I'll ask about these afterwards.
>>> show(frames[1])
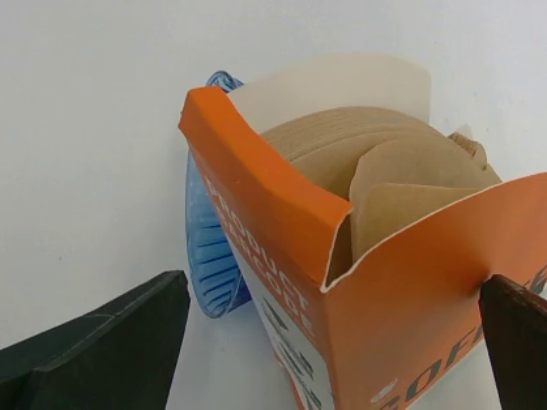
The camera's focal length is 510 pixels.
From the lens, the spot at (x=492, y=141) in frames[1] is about 26.2 centimetres away.
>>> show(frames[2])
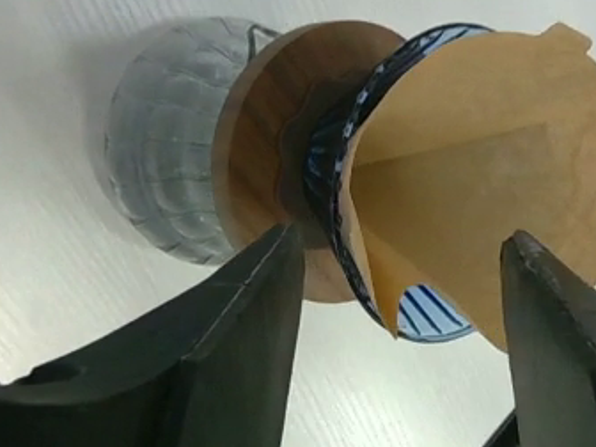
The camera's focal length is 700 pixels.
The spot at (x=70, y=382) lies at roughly 7.5 centimetres from the camera.
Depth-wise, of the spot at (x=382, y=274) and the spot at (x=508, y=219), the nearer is the spot at (x=382, y=274).
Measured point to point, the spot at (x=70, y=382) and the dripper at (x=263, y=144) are 15.7 centimetres apart.
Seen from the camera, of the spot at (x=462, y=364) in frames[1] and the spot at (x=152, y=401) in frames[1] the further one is the spot at (x=462, y=364) in frames[1].
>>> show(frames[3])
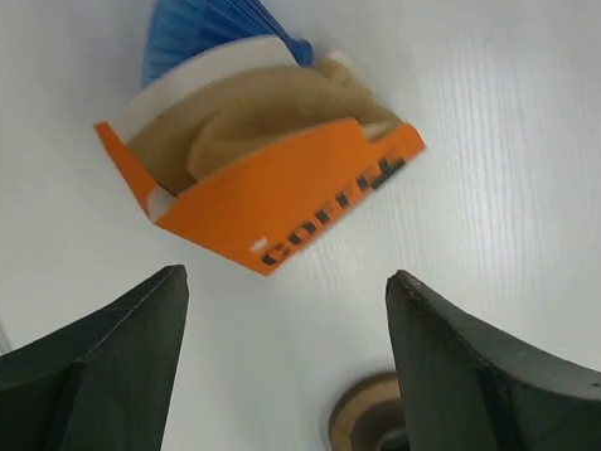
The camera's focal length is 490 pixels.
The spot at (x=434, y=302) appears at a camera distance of 11.5 centimetres.
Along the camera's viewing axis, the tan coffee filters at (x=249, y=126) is 24.3 centimetres out.
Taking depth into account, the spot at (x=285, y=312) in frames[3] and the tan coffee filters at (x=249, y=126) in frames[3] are 16.0 centimetres apart.
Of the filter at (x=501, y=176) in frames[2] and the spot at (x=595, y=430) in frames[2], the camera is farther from the filter at (x=501, y=176) in frames[2].
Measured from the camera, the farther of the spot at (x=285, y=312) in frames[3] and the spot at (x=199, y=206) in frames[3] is the spot at (x=285, y=312) in frames[3].
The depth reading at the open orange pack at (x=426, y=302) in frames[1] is 11.8 centimetres.
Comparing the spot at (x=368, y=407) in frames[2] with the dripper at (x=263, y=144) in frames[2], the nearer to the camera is the dripper at (x=263, y=144) in frames[2].
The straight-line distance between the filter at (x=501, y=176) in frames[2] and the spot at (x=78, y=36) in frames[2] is 17.8 centimetres.
